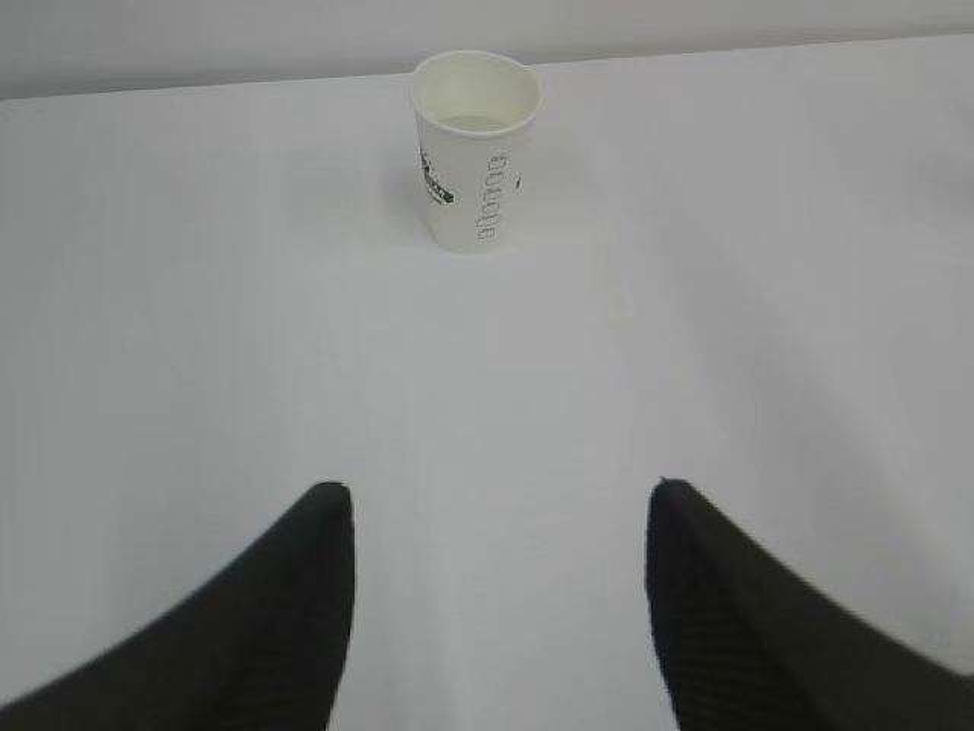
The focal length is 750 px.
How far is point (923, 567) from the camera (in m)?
0.40
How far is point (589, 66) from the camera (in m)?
0.70
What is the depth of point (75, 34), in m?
0.62
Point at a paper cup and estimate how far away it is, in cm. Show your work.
Location: (475, 98)
Edge pixels: (476, 52), (476, 252)
Span in pixels = 252 - 52 = 200 px
Real span: about 13.3 cm
Distance from the camera = focal length * real span / span in pixels = 750 * 13.3 / 200 = 49.9 cm
